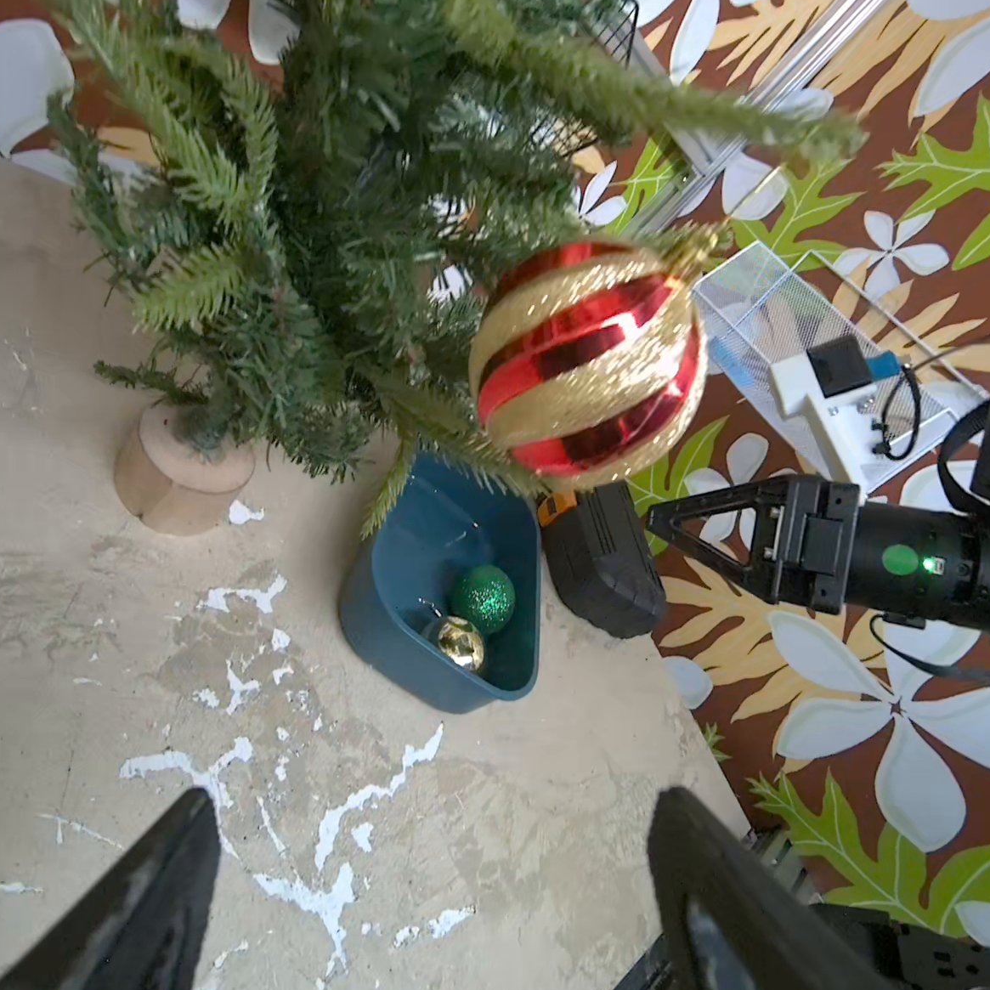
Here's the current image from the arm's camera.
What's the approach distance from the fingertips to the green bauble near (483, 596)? 34.2 centimeters
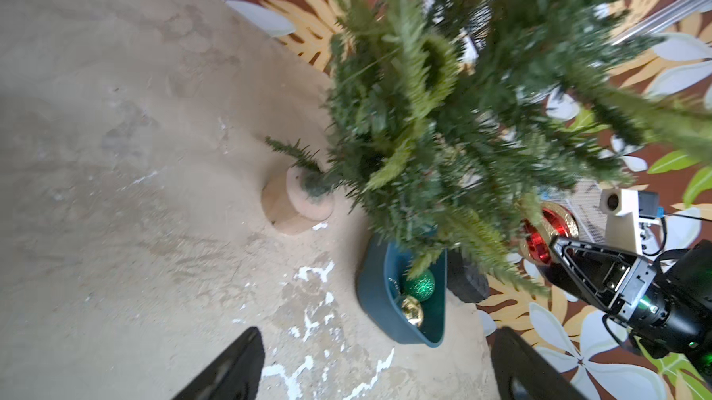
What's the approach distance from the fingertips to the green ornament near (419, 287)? 28.0 centimeters
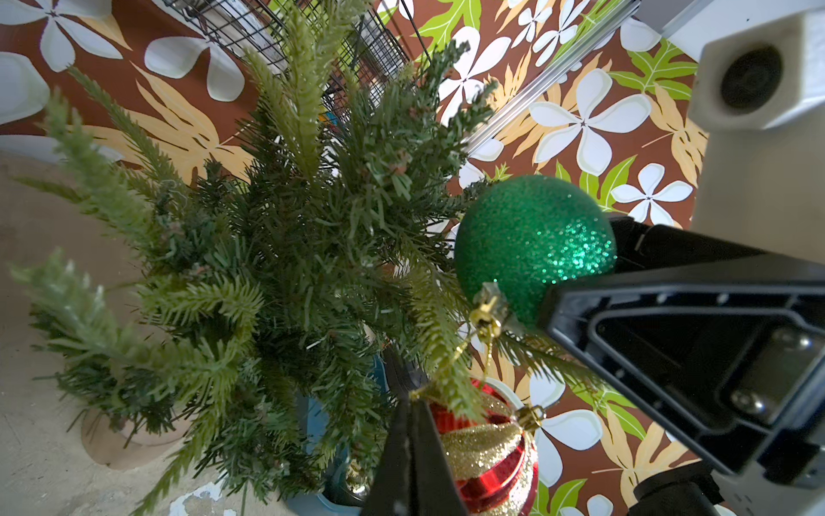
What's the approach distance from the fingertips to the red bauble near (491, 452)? 1.9 centimeters
